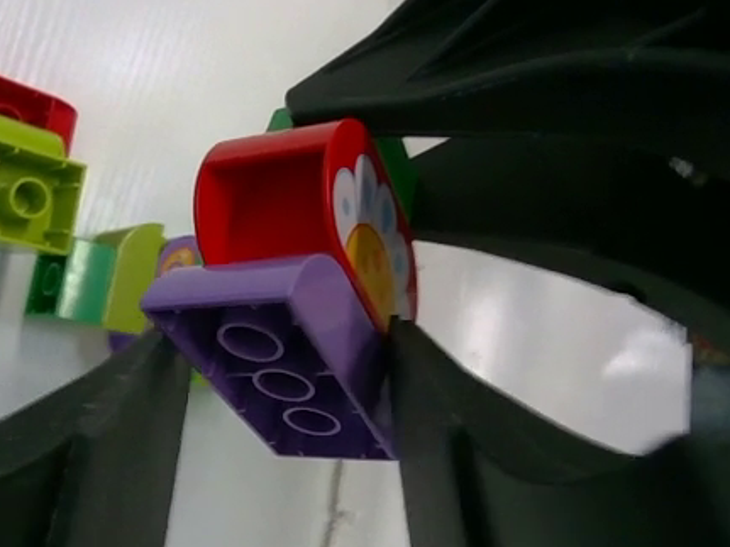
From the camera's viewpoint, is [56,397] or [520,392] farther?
[520,392]

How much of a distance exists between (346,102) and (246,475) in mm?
241

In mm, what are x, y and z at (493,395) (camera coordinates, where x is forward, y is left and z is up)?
(99, -19, -18)

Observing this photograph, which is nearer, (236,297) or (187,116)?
(236,297)

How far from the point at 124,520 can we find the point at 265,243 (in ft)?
0.20

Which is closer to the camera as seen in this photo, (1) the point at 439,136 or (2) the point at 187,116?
(1) the point at 439,136

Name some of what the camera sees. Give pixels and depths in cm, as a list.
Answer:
- purple brick [276, 353]: 12.5 cm

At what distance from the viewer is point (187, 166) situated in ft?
1.05

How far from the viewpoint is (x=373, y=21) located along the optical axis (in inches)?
17.12

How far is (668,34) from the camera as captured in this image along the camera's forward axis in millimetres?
113

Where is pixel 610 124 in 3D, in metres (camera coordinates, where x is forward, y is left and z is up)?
(0.118, -0.043, 0.026)

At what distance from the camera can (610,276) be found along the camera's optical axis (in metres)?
0.16

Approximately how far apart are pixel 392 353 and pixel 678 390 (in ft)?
2.66

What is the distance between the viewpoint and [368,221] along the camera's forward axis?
0.15m

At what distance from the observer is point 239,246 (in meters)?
0.14

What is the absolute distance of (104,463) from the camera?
0.279 ft

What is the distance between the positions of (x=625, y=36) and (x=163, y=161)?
0.23 meters

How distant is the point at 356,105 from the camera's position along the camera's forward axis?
151 millimetres
